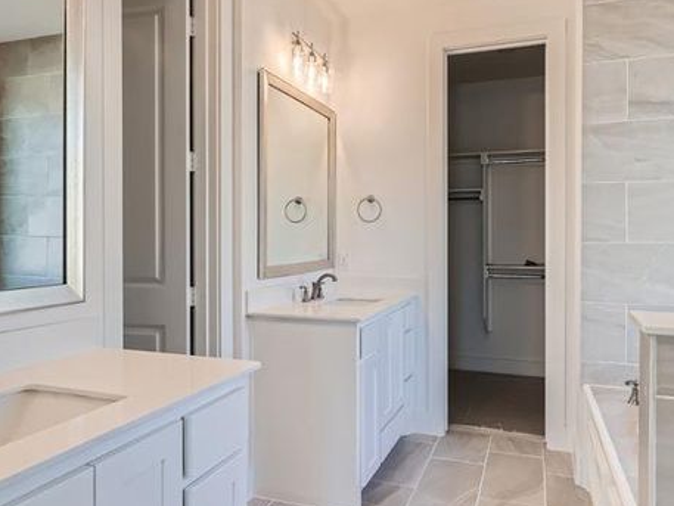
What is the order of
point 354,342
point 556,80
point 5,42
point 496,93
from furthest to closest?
point 496,93
point 556,80
point 354,342
point 5,42

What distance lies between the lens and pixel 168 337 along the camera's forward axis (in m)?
2.45

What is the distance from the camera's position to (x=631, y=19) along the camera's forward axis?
2747 millimetres

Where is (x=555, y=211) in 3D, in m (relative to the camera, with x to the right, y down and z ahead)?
(1.26, -0.24, 3.23)

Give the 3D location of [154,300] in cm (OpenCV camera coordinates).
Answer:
(-82, 21, 249)

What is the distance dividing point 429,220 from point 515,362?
202cm

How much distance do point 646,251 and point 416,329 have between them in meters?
1.32

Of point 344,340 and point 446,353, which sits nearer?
point 344,340

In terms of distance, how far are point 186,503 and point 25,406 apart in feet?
1.45

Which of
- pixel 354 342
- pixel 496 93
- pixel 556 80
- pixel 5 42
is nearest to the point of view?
pixel 5 42

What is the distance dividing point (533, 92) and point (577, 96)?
1.81m

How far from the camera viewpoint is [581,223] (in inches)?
113

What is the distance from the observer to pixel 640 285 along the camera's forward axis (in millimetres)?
2767

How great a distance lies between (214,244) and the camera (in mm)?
2424

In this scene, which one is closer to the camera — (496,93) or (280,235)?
(280,235)

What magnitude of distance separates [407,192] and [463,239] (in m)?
1.60

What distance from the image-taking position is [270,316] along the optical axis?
262 cm

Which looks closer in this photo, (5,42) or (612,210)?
(5,42)

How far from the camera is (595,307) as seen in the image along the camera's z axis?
9.35 feet

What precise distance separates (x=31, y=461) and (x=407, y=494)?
2170 mm

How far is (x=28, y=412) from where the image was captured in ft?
4.28

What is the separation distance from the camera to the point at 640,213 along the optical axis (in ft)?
9.07

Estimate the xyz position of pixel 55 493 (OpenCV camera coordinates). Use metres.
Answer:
(-0.47, 0.40, 0.93)
